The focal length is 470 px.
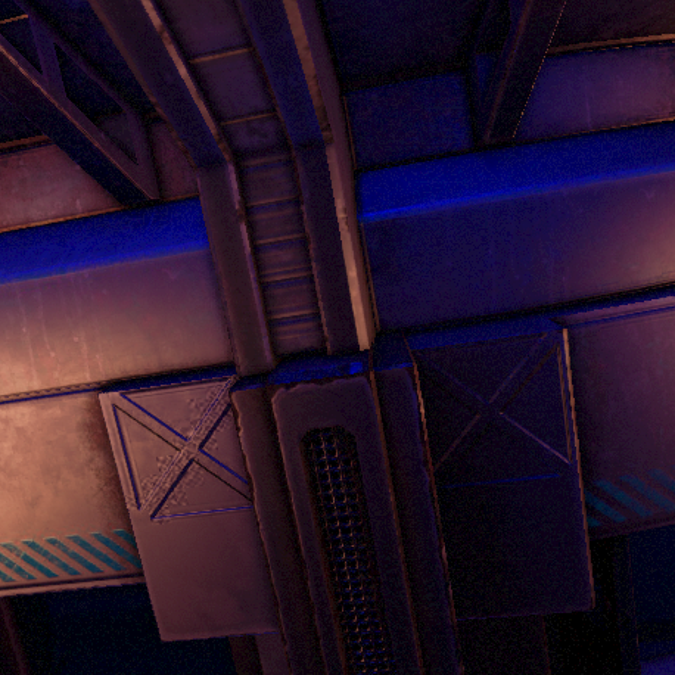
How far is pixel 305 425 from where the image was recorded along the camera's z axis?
1.03 m

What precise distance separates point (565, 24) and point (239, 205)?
105cm

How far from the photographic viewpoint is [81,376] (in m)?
1.42

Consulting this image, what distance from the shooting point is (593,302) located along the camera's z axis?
129 cm

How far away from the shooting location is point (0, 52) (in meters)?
0.91

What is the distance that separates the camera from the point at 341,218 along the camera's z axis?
1.04 m

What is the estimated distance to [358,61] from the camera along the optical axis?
1.28m

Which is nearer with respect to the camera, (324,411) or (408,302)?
(324,411)

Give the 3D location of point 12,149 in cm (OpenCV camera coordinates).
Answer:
(-99, -58, 147)

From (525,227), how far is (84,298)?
1251mm

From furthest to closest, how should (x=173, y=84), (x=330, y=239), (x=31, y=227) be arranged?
(x=31, y=227) > (x=330, y=239) > (x=173, y=84)

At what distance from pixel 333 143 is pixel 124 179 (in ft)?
2.02

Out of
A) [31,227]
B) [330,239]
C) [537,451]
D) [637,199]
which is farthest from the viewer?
[31,227]

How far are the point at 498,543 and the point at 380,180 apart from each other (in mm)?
1049

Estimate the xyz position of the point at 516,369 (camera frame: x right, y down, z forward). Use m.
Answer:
(0.43, 0.07, 1.11)

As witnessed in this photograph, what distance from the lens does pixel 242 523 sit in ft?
4.31

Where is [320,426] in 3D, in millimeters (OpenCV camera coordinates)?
(-33, 188, 1029)

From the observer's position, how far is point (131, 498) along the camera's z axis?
1.34 metres

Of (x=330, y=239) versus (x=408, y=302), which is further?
(x=408, y=302)

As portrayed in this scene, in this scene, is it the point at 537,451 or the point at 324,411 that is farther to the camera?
the point at 537,451

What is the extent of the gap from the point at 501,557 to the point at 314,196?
102 cm

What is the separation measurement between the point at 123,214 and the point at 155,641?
218cm

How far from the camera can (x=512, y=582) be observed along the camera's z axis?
1.24 m
